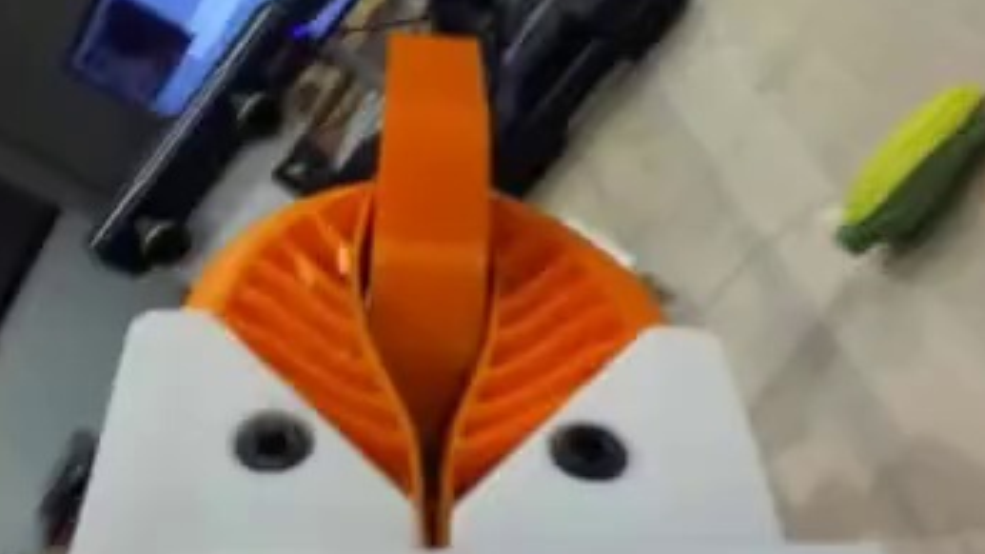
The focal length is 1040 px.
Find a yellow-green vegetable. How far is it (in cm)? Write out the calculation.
Pixel: (920, 161)
Opposite edges: (882, 140), (950, 201)
Size in the image = √((950 − 882)² + (201 − 140)²) = 91 px
Actual size ≈ 4.0 cm
Depth = focal length × actual size / size in the image = 1040 × 4.0 / 91 = 45.7 cm
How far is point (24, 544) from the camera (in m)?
2.601
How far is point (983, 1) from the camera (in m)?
0.521
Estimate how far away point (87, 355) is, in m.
3.234
